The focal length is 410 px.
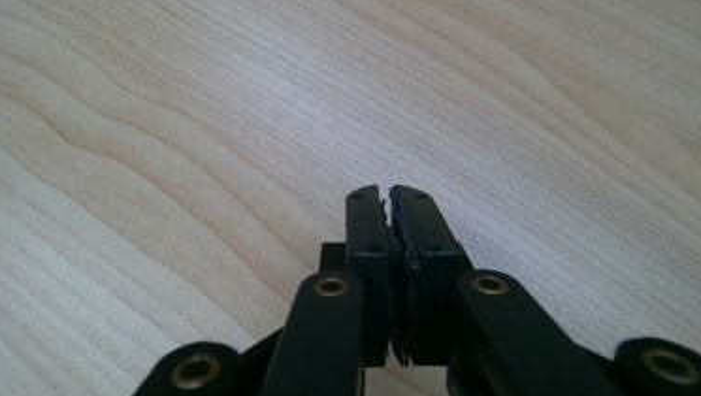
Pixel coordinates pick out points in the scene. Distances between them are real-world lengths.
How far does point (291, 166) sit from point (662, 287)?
0.122 metres

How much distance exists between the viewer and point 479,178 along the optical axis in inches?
5.43

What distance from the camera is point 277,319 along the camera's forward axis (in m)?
0.122

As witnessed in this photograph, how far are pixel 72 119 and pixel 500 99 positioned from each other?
0.514 ft

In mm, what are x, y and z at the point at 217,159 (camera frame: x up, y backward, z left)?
(13, -141, 46)

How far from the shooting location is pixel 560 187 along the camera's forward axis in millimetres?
136

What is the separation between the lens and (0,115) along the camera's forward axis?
0.488ft

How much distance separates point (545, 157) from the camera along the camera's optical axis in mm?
140

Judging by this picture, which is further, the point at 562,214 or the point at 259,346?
the point at 562,214

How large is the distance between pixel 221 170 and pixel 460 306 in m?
0.098

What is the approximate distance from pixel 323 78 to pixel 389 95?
26 mm

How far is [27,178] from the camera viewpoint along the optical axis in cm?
13.9

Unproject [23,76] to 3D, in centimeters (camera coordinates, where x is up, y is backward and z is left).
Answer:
(4.7, -15.5, 12.6)

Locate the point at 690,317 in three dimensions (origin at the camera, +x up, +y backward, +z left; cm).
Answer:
(-3.5, -12.1, -10.1)

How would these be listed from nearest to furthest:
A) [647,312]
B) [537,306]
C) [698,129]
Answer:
1. [537,306]
2. [647,312]
3. [698,129]

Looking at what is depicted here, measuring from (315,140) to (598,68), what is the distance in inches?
4.33

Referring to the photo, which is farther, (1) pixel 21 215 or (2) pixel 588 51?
(2) pixel 588 51

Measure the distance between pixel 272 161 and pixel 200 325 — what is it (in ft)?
0.187

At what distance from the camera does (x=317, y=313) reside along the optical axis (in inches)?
2.53

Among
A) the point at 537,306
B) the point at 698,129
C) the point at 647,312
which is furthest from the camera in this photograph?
the point at 698,129

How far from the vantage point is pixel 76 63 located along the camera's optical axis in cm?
15.7

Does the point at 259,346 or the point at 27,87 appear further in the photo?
the point at 27,87

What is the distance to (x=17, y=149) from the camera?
143 millimetres
